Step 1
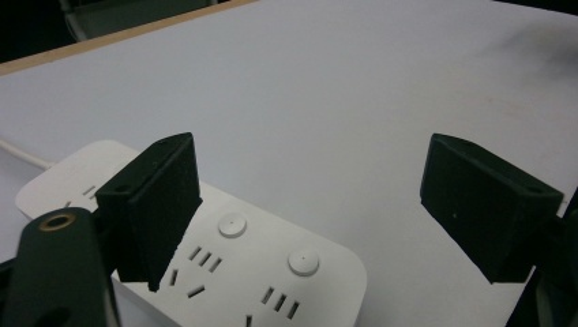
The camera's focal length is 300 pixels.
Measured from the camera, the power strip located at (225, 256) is 146 mm away.
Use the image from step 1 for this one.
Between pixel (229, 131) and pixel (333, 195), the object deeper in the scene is pixel (229, 131).
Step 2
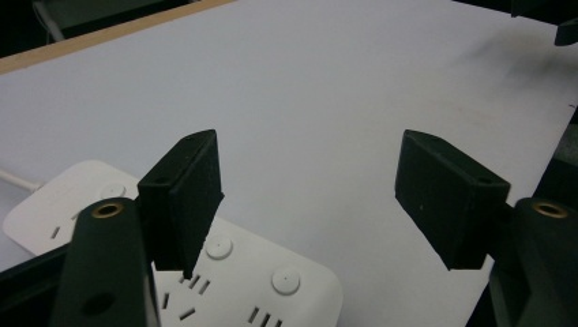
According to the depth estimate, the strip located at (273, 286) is 155 mm from the camera.
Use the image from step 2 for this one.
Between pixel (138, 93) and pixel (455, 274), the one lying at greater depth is pixel (138, 93).
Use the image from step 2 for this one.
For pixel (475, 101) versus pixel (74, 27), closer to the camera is pixel (475, 101).
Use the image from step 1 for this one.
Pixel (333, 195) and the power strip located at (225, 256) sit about 93 mm from each other.
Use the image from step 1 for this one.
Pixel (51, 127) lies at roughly 278 mm from the camera.
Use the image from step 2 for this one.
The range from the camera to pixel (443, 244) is 84 mm.
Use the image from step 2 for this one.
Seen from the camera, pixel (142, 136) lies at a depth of 282 mm.
